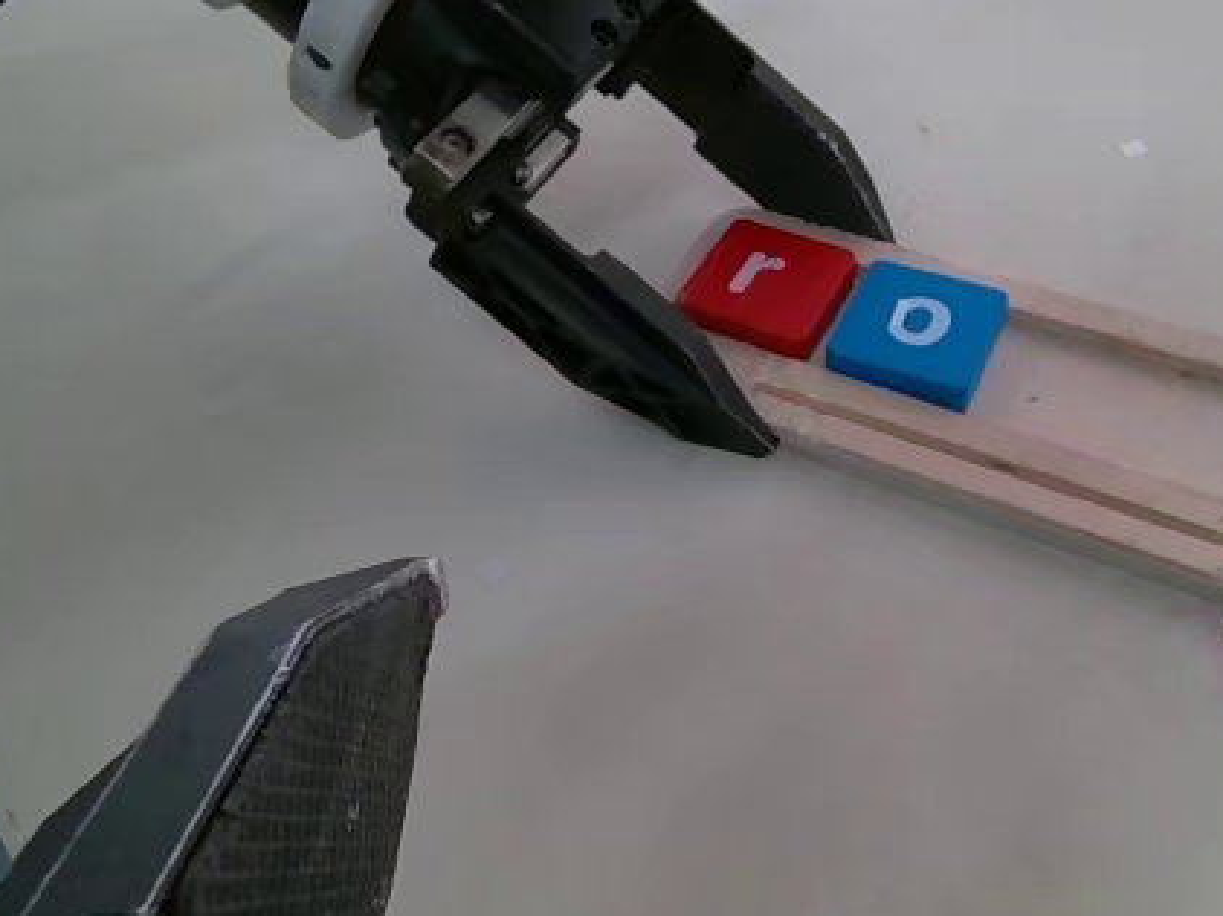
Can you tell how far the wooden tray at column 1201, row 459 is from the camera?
About 8.9 in.
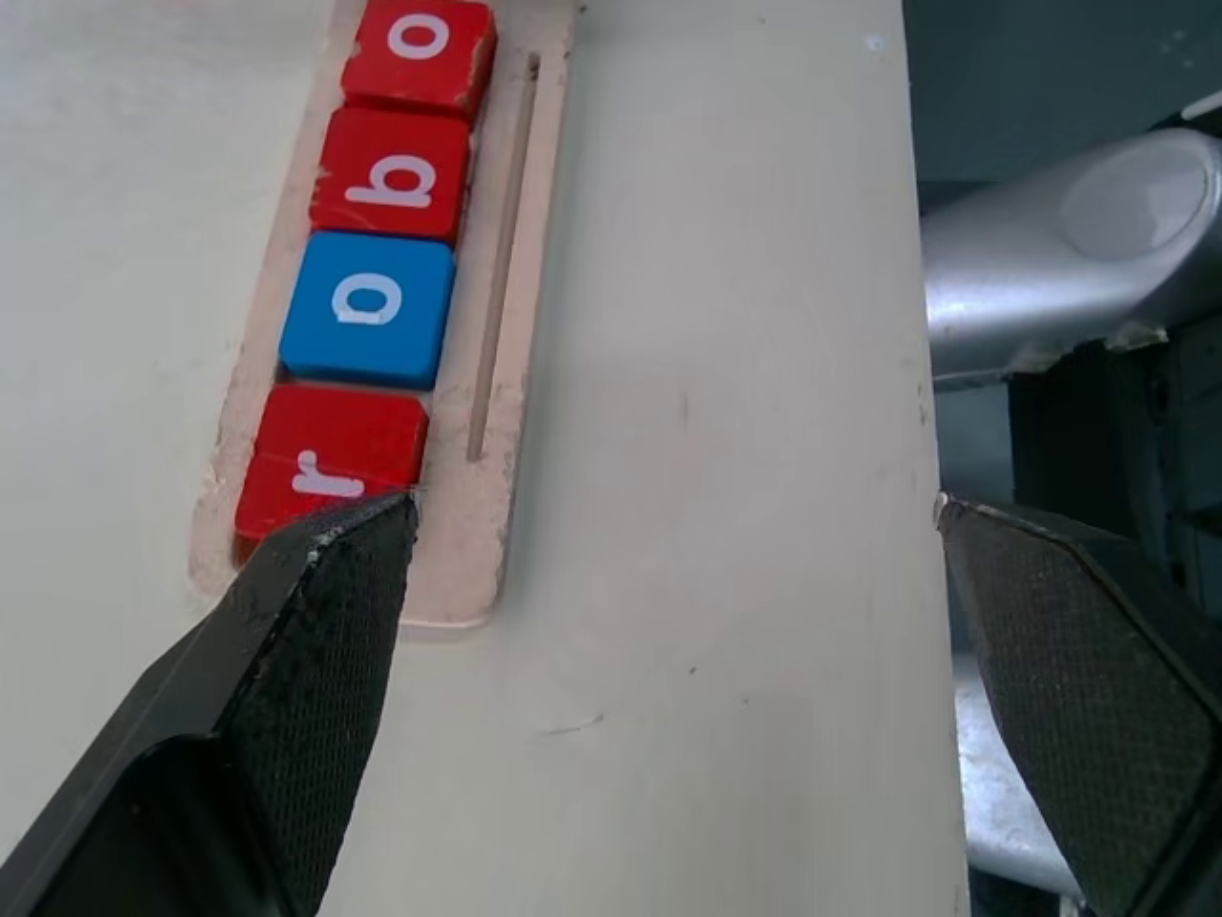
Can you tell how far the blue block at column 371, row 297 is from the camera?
About 6.1 in.
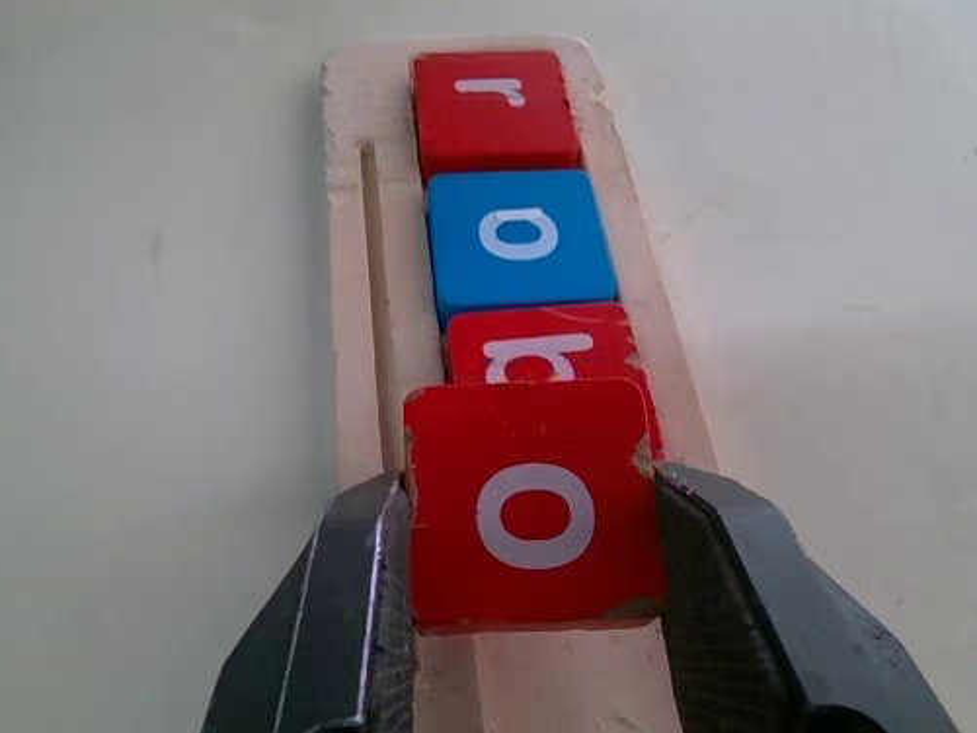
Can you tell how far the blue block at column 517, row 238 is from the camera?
About 5.4 in.
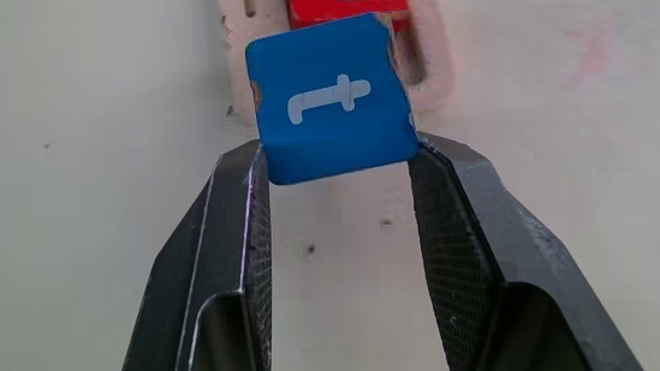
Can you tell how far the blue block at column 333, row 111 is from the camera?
About 3.8 in.
